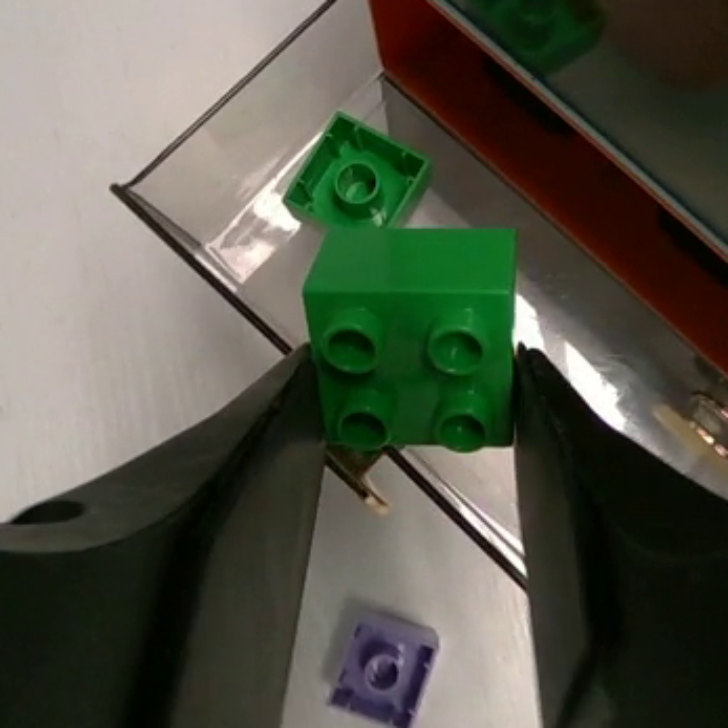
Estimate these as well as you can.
(1) Which way, left or right, should the robot turn its wrist to bring the drawer seen at [210, 194] to the middle of the picture?
(A) left (B) right
Solution: (A)
(2) Pushed sideways the short way to the frame's border, which border does the drawer seen at [210, 194] hit, right or left?
(A) right (B) left
Solution: (B)
